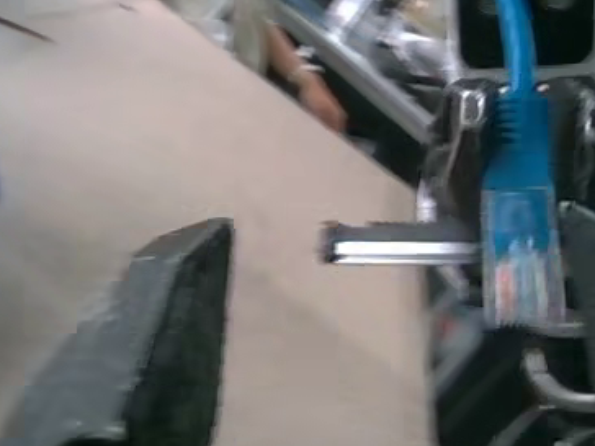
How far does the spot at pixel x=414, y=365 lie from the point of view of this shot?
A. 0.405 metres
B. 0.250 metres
A.
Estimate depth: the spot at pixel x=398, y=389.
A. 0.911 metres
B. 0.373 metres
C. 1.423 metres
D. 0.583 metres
B.
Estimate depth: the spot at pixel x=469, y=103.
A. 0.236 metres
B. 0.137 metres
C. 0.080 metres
B.
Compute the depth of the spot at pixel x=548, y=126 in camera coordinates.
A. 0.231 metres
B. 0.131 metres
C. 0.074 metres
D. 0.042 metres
B.
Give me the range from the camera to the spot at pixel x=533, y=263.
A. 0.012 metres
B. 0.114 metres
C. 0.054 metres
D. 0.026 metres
B.
